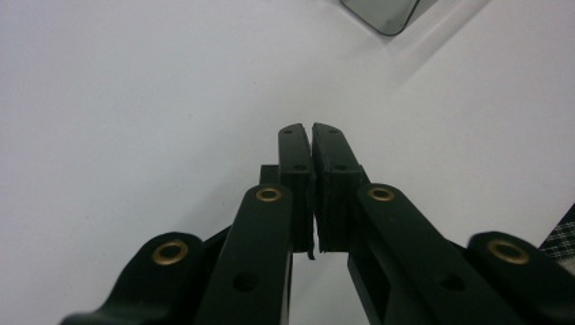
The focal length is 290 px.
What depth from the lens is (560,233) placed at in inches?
6.31

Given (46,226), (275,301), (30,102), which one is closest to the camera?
(275,301)

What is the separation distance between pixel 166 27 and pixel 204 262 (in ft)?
0.639

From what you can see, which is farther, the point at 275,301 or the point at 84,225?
the point at 84,225

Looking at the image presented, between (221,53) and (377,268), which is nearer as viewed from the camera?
(377,268)

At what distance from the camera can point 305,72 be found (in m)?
0.192

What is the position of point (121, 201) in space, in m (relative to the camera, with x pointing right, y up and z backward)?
(-0.093, -0.022, -0.165)

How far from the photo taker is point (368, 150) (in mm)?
174

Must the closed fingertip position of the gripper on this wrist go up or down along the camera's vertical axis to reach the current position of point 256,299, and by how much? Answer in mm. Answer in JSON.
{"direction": "down", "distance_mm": 16}

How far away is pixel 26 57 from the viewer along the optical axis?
0.647 feet

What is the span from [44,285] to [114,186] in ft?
0.193

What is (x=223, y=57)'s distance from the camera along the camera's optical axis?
0.643ft

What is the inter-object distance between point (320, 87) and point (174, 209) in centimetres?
11.5

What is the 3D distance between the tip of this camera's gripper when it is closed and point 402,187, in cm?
7.8

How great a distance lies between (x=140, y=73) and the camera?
0.193 meters

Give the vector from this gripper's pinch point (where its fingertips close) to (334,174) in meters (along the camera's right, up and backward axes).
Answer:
(0.003, 0.003, 0.031)

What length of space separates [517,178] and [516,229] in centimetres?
3.0

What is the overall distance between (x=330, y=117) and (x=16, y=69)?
0.688 feet

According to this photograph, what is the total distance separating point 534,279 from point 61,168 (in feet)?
0.703

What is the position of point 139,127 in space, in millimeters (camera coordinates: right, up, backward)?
(-90, 21, -180)

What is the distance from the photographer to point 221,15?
20.7 centimetres

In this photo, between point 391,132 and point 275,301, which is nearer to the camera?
point 275,301

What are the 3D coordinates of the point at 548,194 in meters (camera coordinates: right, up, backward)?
(0.149, -0.018, -0.165)

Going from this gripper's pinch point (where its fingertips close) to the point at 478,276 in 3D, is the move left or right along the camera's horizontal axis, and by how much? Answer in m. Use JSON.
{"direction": "right", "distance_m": 0.023}

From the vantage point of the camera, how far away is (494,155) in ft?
0.567

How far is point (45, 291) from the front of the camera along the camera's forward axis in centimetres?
15.0

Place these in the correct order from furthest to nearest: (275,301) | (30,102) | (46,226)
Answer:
(30,102) → (46,226) → (275,301)
